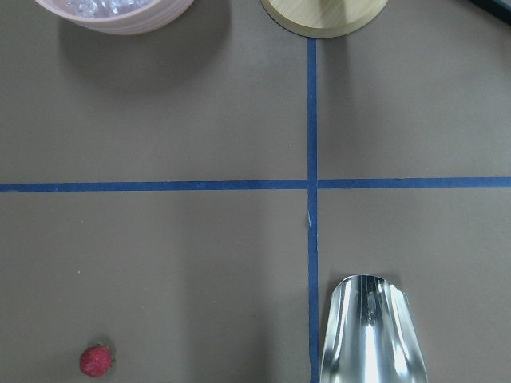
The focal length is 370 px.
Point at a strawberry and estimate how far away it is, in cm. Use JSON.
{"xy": [97, 361], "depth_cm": 37.7}
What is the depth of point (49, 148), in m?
0.423
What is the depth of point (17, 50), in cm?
43.4
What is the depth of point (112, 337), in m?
0.403
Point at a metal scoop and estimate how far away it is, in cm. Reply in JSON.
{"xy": [371, 343], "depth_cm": 35.2}
